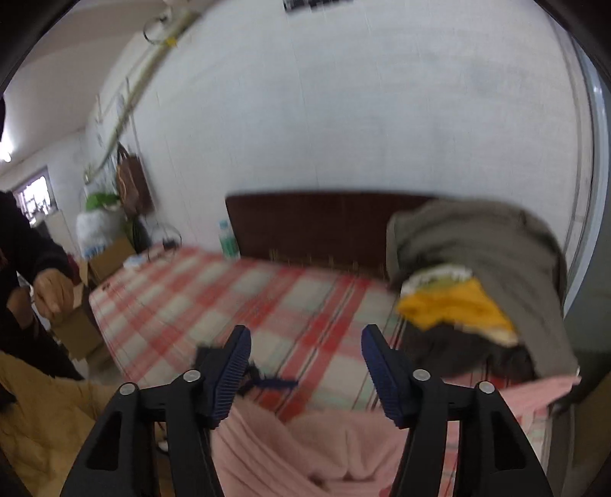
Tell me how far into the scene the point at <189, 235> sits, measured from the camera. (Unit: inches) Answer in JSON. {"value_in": 42.2}
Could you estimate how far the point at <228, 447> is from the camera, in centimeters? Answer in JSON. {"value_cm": 18.6}
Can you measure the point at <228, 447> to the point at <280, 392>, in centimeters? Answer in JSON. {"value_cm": 21.9}
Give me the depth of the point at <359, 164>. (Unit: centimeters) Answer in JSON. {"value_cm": 52.1}
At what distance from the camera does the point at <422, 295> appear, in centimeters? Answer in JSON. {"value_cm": 37.7}
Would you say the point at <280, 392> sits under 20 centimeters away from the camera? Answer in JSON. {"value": false}
